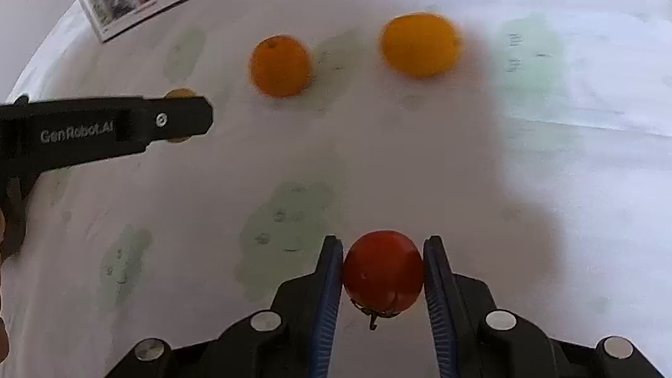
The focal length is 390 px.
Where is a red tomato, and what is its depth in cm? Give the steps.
Location: (382, 272)
Endpoints: (363, 236), (404, 310)
Size in the image = √((404 − 363)² + (310 − 236)²) = 85 px
True size ≈ 2.7 cm
Depth = focal length × true size / size in the image = 390 × 2.7 / 85 = 12.4 cm
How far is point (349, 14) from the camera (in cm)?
26.8
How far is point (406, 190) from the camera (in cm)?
18.4
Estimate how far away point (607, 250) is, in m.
0.143
